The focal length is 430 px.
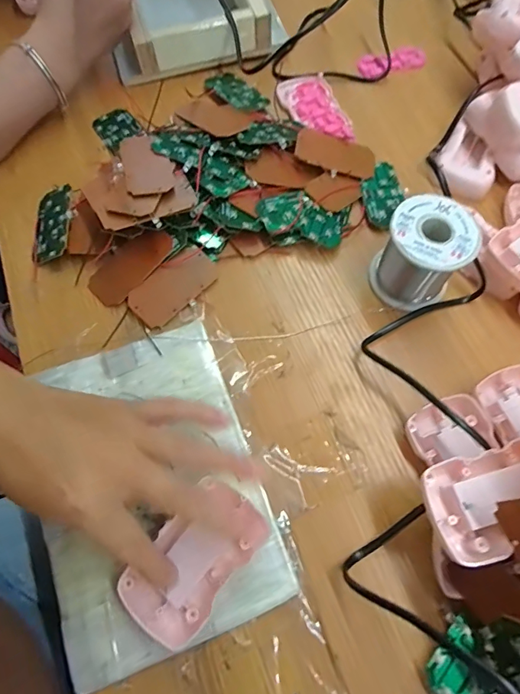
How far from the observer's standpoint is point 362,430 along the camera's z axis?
31.0 centimetres

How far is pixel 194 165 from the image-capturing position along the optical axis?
1.195 feet

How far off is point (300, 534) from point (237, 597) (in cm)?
5.4

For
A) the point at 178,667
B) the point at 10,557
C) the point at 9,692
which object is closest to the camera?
the point at 178,667

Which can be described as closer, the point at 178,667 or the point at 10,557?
the point at 178,667

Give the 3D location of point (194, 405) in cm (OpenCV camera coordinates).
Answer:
(-3.7, 3.4, 24.8)

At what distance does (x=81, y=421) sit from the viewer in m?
0.233

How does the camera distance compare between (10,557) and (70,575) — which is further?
(10,557)

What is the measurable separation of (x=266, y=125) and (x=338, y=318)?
0.196m

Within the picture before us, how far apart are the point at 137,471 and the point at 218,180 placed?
0.828ft

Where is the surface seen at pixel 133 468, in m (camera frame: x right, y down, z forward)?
(-0.065, 0.062, 0.221)

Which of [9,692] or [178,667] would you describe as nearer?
[178,667]

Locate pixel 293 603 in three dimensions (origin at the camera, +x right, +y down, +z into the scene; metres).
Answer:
(0.021, 0.158, 0.266)

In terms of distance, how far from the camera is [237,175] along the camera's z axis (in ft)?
1.224

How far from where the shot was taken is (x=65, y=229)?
35.7 centimetres

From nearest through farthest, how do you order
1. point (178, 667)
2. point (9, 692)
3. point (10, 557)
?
point (178, 667)
point (9, 692)
point (10, 557)

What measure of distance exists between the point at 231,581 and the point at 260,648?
0.136ft

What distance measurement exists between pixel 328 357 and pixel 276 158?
19.0 centimetres

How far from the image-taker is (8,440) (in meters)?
0.217

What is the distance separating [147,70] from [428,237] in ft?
1.096

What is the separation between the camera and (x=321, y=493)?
0.961 ft

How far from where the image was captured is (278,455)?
0.987 ft

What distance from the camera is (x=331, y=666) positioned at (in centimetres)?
25.7
